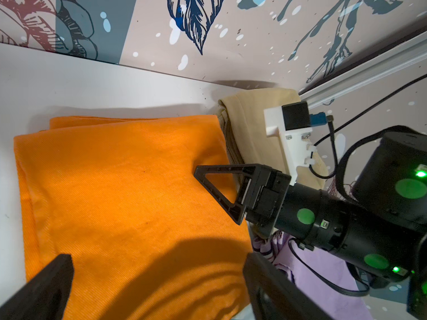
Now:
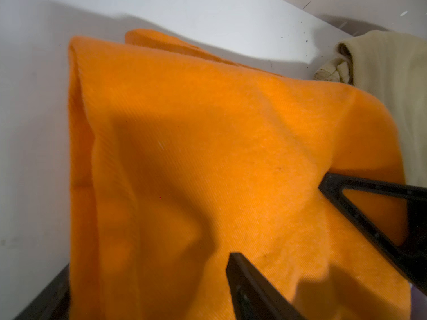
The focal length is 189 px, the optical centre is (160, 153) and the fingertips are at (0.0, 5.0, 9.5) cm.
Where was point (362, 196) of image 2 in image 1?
[218, 177]
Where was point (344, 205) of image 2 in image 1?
[205, 184]
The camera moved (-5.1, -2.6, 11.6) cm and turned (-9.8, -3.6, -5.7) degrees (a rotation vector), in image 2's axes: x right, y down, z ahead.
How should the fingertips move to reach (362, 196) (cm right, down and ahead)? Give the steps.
Same point in image 1: (218, 177)
Lens distortion: small
Corrected for the turn = (218, 177) rotated by (9.8, 3.6, 5.7) degrees = (230, 151)
Parallax in x = 230 - 362 = -132 px
Pixels from centre = 230 - 160 = 70 px
Depth = (focal length * move right - pixels from centre * move ahead) / parallax = (189 * (-5.1) - 70 * 11.6) / (-132) = (-963.9 - 812) / (-132) = -1775.9 / (-132) = 13.5 cm
Right of the camera ≈ 14.5 cm
Down from the camera ≈ 2.9 cm
Offset = (right, down, depth) - fingertips = (14.5, 2.9, 13.5) - (0.0, 5.0, 9.5) = (14.5, -2.1, 4.0) cm
Is that point where the fingertips would close? no
